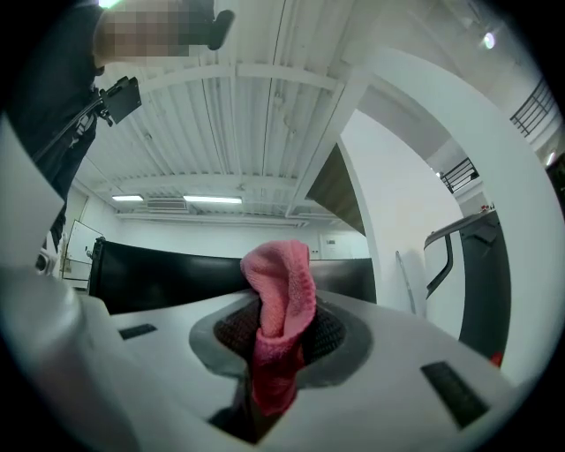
Pixel <391, 213> and pixel <282, 138>: which of them is farther from the lens?
Answer: pixel <282, 138>
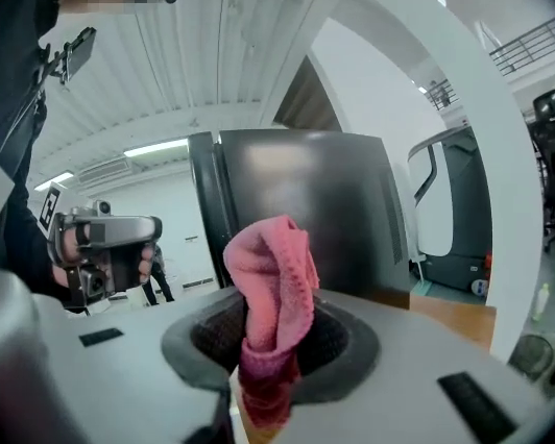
Pixel <127, 169> and pixel <171, 277>: which of them is farther from the lens?
Answer: pixel <171, 277>
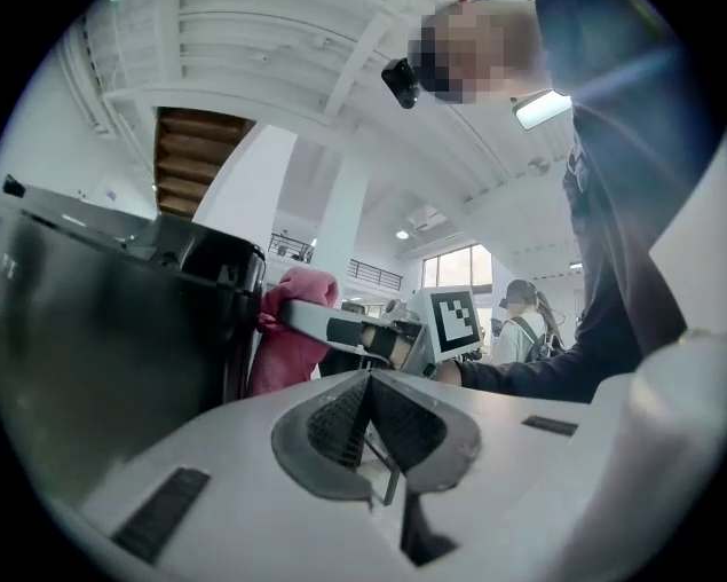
Pixel <421, 141> and pixel <337, 314>: which of them is farther from the lens?
Answer: pixel <421, 141>
